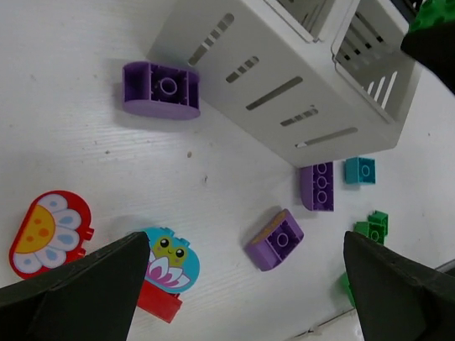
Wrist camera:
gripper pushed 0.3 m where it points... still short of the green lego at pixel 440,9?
no
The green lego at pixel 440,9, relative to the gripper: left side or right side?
right
